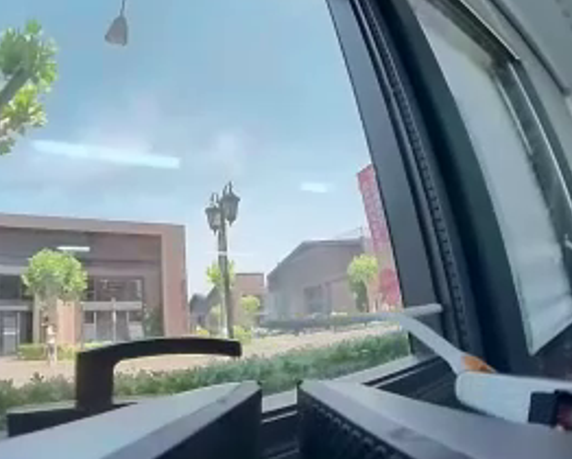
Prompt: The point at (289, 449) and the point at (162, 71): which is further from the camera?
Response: point at (162, 71)

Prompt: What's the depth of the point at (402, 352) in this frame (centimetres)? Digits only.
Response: 40.1

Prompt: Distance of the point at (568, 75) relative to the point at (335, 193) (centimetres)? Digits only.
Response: 281.2

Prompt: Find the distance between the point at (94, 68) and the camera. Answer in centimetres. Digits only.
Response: 31.0

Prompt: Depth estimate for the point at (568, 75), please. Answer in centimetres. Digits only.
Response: 194.1

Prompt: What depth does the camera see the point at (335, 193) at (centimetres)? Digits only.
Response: 44.8

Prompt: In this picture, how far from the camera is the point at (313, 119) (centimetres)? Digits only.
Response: 47.1

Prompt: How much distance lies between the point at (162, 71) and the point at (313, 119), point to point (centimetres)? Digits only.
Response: 22.2

